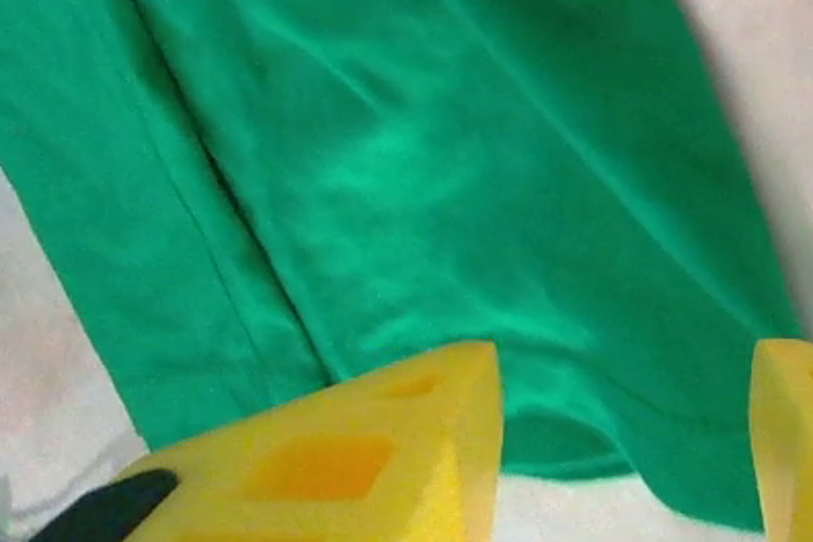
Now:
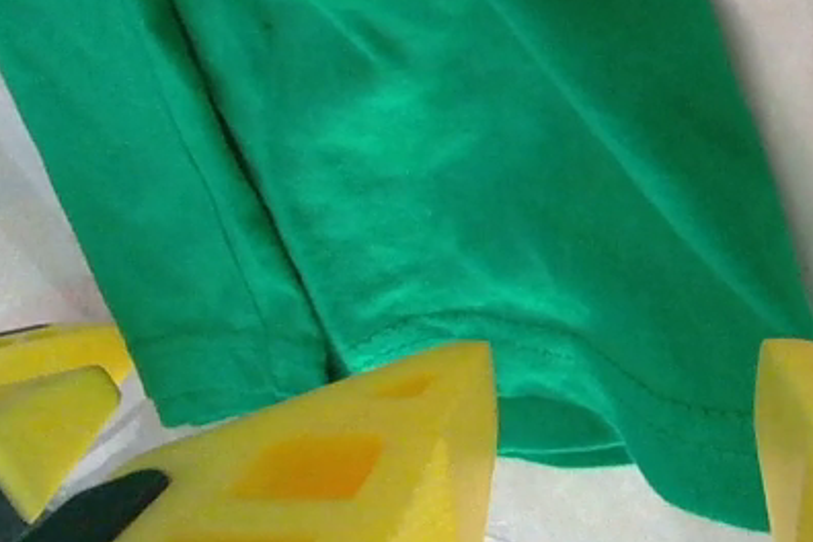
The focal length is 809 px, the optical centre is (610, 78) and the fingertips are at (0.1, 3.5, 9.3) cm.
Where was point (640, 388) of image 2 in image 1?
[641, 404]
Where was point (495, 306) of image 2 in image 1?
[497, 332]
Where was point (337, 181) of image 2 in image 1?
[337, 220]
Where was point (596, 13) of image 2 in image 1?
[589, 56]
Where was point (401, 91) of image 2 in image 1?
[399, 133]
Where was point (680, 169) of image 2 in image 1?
[674, 200]
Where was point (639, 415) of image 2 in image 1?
[640, 430]
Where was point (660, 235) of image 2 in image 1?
[656, 262]
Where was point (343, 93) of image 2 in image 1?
[341, 136]
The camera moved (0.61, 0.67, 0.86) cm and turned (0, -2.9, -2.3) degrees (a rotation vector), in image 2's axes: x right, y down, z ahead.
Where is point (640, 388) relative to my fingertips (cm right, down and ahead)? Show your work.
Match in image 1: (641, 404)
Lens distortion: small
With the camera's turn undone = (641, 404) rotated by (0, 2.9, 2.3) degrees = (669, 407)
Parallax in x = 669 - 640 = 29 px
Pixels from centre = 669 - 610 = 59 px
Depth = (focal length · move right - pixels from centre · move ahead) / parallax = (809 · 0.61 - 59 · 0.86) / 29 = (493.49 - 50.74) / 29 = 442.75 / 29 = 15.3 cm
Right of the camera = (x - centre x) · depth / focal length = (640 - 610) · 15.3 / 809 = 0.6 cm
Down from the camera = (y - centre y) · depth / focal length = (388 - 78) · 15.3 / 809 = 5.9 cm
From the fingertips = (right, down, depth) - fingertips = (0.6, 5.9, 15.3) - (0.1, 3.5, 9.3) = (0.5, 2.4, 6.0) cm
Is that point where the fingertips would close? no
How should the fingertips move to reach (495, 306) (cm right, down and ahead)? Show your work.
Match in image 1: (497, 332)
Lens distortion: small
With the camera's turn undone = (497, 332) rotated by (0, 2.9, 2.3) degrees = (528, 327)
Parallax in x = 528 - 495 = 33 px
Pixels from centre = 528 - 610 = -82 px
Depth = (focal length · move right - pixels from centre · move ahead) / parallax = (809 · 0.61 - (-82) · 0.86) / 33 = (493.49 - (-70.52)) / 33 = 564.01 / 33 = 17.1 cm
Right of the camera = (x - centre x) · depth / focal length = (495 - 610) · 17.1 / 809 = -2.4 cm
Down from the camera = (y - centre y) · depth / focal length = (306 - 78) · 17.1 / 809 = 4.8 cm
From the fingertips = (right, down, depth) - fingertips = (-2.4, 4.8, 17.1) - (0.1, 3.5, 9.3) = (-2.5, 1.3, 7.8) cm
Is that point where the fingertips would close? no
